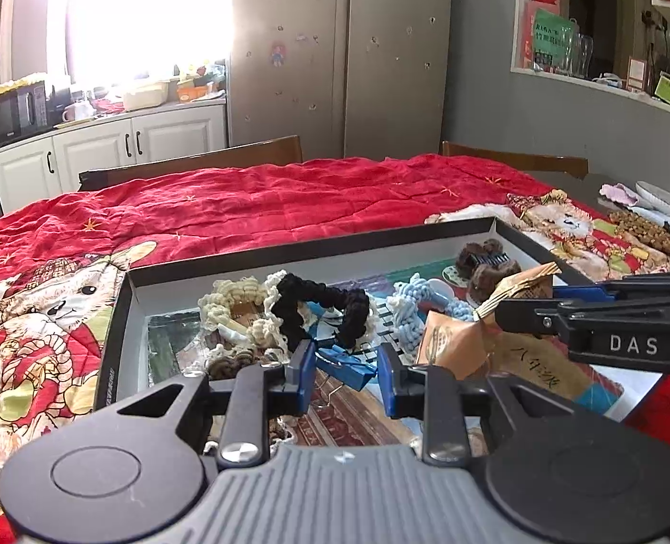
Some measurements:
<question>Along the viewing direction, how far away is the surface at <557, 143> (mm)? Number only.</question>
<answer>958</answer>
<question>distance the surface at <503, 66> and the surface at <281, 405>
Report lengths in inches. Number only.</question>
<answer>57.0</answer>
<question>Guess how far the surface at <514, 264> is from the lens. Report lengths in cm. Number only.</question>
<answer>24.1</answer>
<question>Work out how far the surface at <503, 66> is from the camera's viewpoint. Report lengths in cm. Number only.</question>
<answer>108.8</answer>
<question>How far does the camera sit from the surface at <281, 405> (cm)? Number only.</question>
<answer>10.0</answer>
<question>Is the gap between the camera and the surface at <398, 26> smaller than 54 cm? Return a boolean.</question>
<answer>False</answer>
